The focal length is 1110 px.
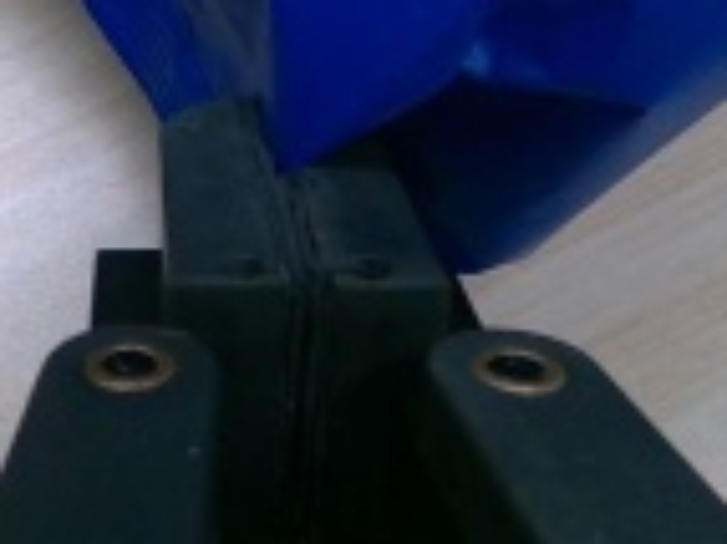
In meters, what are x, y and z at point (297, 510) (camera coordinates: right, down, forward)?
(-0.005, 0.018, 0.086)

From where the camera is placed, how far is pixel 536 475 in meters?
0.067

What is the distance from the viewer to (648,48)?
8.4cm

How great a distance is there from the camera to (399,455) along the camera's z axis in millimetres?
85

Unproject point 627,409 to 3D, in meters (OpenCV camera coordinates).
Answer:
(0.016, 0.008, 0.075)

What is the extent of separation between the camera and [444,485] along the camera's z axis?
0.074 metres

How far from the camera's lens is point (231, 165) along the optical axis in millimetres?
93

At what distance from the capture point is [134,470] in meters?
0.064

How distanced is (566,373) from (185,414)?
0.085 feet

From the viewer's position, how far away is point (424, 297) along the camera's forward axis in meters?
0.081

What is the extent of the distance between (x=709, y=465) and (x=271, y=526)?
67mm

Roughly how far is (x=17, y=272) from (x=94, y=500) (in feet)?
0.273

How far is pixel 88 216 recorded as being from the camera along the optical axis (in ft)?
0.464

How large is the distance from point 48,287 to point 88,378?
0.230 ft

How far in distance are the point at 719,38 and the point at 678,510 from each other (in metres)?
0.039

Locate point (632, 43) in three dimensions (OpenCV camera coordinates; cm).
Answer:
(1.9, -1.7, 8.3)

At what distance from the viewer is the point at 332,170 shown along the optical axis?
93 mm
